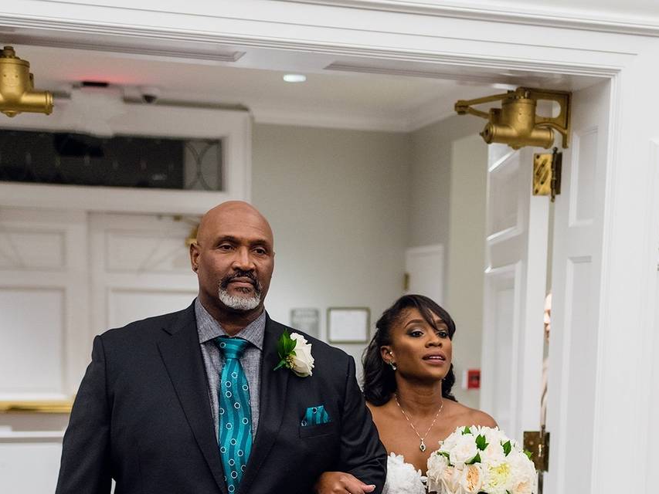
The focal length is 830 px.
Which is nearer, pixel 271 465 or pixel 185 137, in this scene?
pixel 271 465

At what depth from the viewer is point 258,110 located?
542 centimetres

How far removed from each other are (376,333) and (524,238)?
0.50 meters

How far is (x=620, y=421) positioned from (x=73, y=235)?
380cm

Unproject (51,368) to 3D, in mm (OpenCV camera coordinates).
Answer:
(-1683, 736, 4999)

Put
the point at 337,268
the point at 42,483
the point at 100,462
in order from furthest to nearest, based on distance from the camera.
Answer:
the point at 337,268 → the point at 42,483 → the point at 100,462

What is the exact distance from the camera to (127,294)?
5.20m

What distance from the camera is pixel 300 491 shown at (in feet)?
6.12

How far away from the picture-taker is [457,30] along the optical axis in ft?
6.37

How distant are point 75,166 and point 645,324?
3.91m

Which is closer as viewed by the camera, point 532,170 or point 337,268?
point 532,170

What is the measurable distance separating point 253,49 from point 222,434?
33.8 inches

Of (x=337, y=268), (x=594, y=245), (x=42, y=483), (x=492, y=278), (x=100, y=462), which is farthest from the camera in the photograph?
(x=337, y=268)

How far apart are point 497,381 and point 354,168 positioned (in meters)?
3.19

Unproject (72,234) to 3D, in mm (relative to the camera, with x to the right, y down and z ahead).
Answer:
(-1571, -78, 5046)

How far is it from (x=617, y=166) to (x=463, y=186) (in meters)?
2.97

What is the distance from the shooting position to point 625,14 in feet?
6.75

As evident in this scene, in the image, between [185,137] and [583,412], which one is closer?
[583,412]

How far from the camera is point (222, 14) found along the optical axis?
1813 mm

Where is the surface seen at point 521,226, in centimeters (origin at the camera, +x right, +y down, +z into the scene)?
(55, -6, 237)

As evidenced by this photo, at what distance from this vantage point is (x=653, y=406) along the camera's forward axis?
2129mm

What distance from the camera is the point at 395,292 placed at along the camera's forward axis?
18.9 feet

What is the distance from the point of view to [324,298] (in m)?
5.61
